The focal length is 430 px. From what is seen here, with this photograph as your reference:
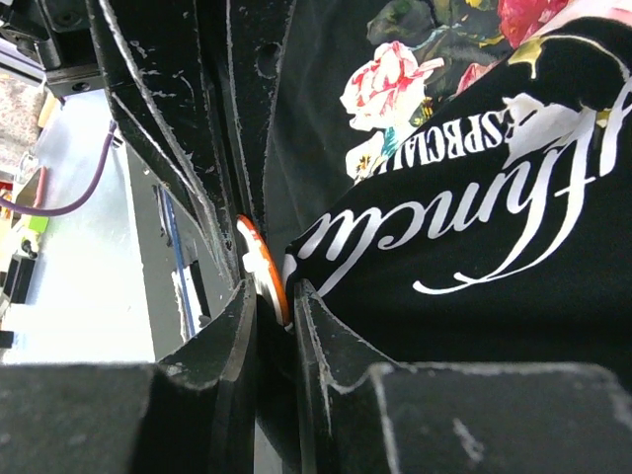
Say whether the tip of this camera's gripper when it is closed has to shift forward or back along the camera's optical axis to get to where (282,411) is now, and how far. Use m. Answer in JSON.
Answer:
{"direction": "back", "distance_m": 0.027}

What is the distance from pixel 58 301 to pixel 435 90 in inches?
20.04

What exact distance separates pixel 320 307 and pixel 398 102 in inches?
5.81

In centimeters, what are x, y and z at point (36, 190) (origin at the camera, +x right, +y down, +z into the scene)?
(-46.8, -7.8, 67.4)

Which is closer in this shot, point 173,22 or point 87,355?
point 173,22

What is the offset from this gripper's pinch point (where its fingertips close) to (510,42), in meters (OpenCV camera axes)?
(0.098, -0.102, 0.043)

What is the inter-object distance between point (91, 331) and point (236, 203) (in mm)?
372

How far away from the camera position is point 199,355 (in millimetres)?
80

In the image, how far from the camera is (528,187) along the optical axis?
13.8 cm

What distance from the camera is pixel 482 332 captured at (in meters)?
0.14

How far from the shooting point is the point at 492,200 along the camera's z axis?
0.14 m

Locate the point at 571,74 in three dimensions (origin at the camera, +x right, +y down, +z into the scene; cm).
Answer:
(7.3, -4.7, 12.8)

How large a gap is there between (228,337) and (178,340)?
0.25 metres

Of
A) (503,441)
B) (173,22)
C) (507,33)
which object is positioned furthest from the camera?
(507,33)

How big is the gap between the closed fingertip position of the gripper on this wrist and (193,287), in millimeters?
189

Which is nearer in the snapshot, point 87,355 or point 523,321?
point 523,321

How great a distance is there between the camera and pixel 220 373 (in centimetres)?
7.0

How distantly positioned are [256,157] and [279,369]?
6.3 centimetres

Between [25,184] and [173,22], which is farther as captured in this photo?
[25,184]

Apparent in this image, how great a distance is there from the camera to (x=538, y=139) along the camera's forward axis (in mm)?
134

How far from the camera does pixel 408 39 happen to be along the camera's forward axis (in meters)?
0.23

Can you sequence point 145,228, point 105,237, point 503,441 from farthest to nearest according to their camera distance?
point 105,237 > point 145,228 > point 503,441

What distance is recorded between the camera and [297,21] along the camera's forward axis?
0.962 ft

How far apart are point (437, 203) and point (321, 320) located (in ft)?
0.20

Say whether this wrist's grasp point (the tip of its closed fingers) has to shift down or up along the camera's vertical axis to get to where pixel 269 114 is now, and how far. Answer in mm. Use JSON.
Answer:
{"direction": "up", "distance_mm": 53}

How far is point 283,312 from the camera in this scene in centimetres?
12.7

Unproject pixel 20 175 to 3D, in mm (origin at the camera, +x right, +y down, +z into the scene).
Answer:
(-553, -116, 752)
